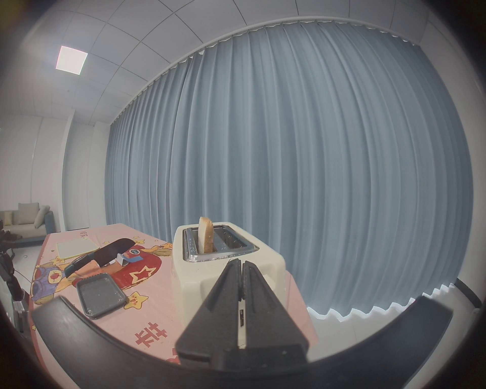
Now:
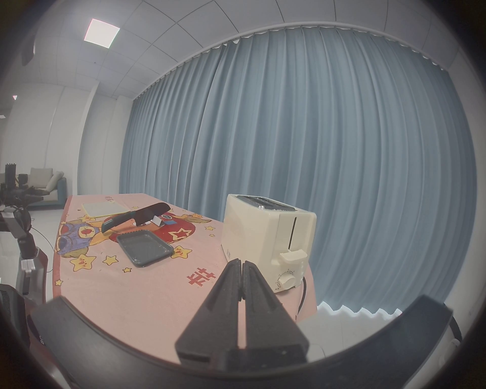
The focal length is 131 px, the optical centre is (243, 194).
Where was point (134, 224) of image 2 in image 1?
[97, 265]
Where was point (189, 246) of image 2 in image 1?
[147, 292]
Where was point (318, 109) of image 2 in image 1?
[290, 105]
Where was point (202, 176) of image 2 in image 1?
[181, 196]
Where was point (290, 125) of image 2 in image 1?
[264, 128]
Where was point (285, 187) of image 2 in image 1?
[268, 196]
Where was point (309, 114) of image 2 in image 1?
[282, 112]
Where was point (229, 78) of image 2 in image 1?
[197, 89]
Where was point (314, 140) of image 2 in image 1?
[292, 140]
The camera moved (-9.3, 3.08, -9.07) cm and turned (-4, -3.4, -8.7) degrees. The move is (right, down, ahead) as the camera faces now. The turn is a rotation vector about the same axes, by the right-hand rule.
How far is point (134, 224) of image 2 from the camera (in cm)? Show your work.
Match in image 1: (97, 265)
Lens distortion: too large to triangulate
Estimated depth ≈ 38.6 cm
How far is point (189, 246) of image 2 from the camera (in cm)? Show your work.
Match in image 1: (147, 292)
Lens distortion: too large to triangulate
Estimated depth ≈ 34.0 cm
